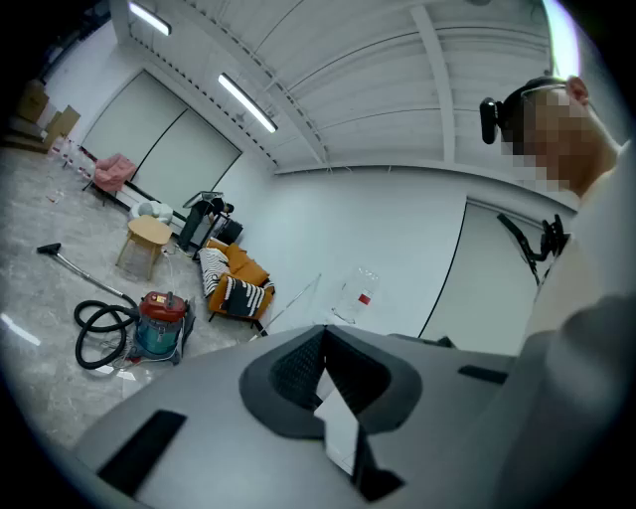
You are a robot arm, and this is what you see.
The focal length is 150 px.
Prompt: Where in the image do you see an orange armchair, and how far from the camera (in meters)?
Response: (251, 268), 2.00m

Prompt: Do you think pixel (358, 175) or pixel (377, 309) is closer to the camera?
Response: pixel (377, 309)

